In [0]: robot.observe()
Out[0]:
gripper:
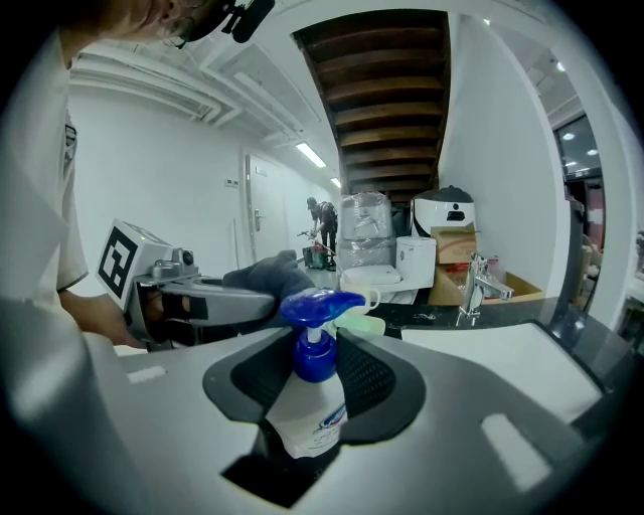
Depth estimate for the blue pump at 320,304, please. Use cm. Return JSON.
{"answer_cm": 9}

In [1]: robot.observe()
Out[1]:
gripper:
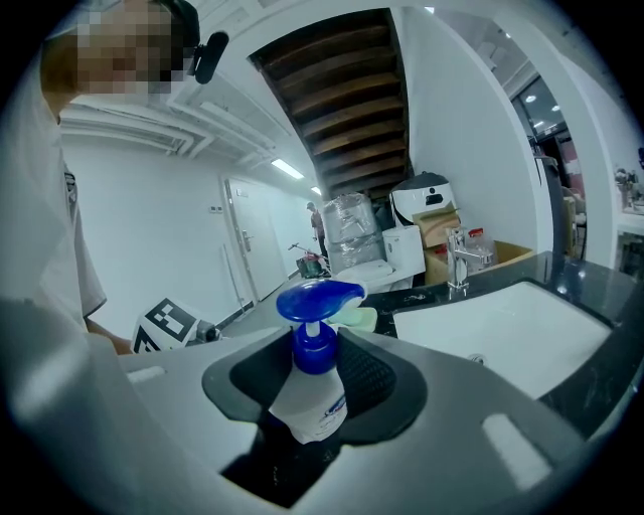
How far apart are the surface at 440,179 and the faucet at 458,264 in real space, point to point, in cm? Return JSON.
{"answer_cm": 114}

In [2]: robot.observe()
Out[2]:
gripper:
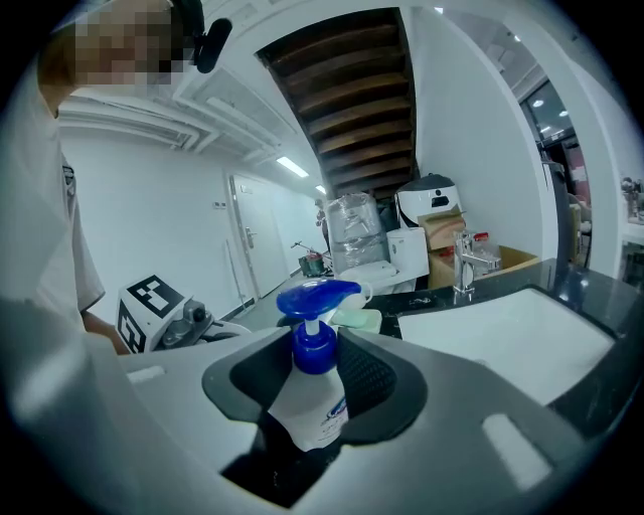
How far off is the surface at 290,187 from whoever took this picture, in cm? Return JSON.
{"answer_cm": 360}

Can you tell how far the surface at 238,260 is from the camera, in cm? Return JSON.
{"answer_cm": 197}

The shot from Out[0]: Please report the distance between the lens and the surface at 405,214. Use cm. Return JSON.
{"answer_cm": 175}

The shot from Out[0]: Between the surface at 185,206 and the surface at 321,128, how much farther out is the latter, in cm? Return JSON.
{"answer_cm": 78}

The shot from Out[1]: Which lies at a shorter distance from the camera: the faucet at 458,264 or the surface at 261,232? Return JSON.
{"answer": "faucet at 458,264"}

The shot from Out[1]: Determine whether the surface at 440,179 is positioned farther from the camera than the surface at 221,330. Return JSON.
{"answer": false}

